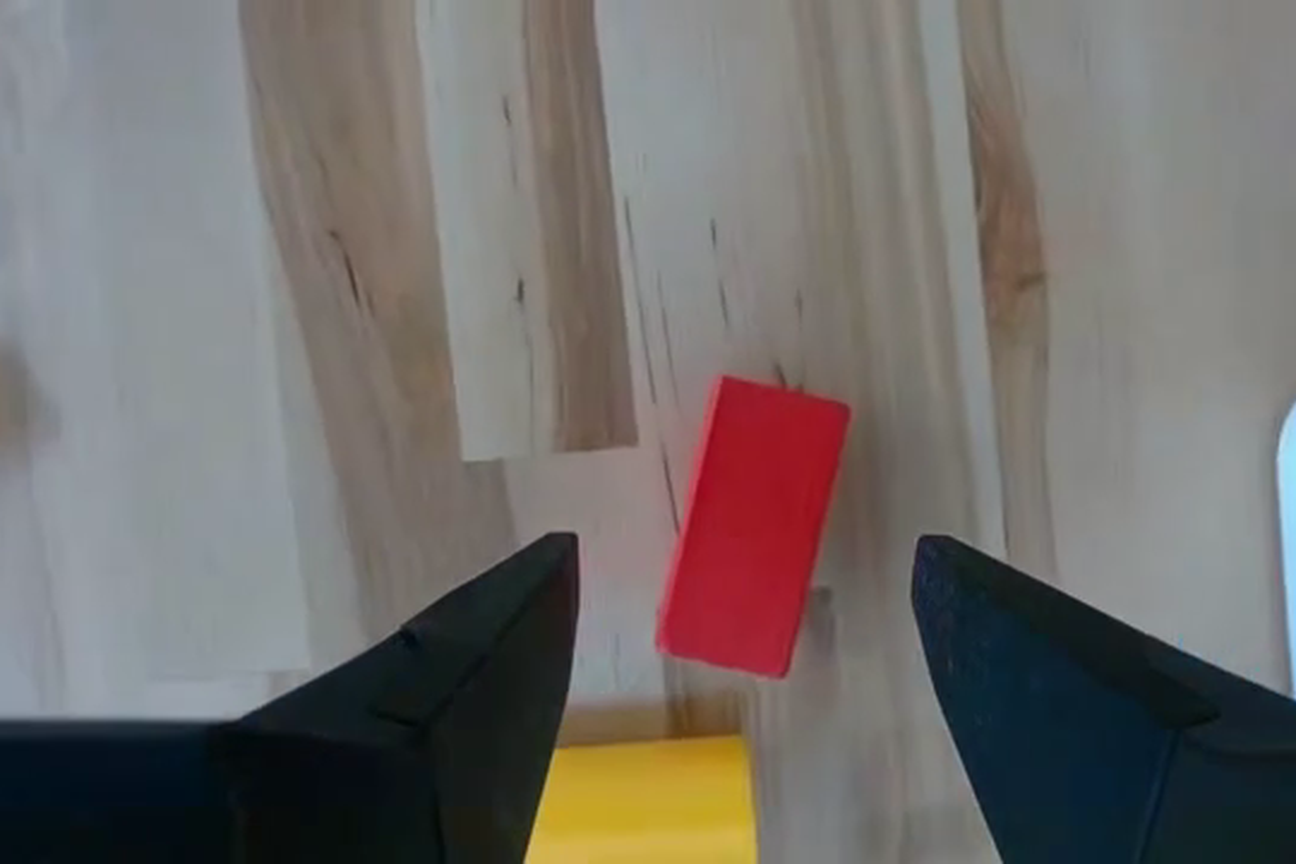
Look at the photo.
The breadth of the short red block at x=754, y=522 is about 0.03 meters.
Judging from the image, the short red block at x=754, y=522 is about 0.06 meters long.
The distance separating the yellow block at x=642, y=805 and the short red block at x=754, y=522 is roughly 0.07 meters.
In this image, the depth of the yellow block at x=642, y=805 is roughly 0.17 meters.
